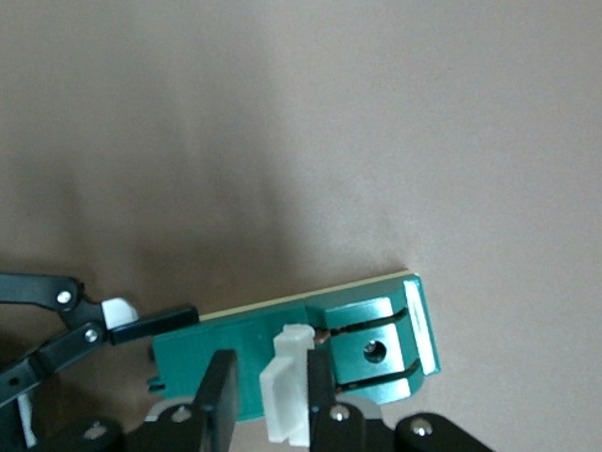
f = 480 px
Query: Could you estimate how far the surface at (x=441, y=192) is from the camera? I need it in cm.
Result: ~23.4 cm
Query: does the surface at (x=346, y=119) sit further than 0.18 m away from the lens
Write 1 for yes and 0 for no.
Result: 1
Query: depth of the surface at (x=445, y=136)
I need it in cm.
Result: ~23.4 cm
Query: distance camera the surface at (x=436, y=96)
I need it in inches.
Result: ~9.2 in
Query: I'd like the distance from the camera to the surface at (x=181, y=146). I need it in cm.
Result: ~23.1 cm
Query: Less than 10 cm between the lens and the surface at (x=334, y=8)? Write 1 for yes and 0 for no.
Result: 0
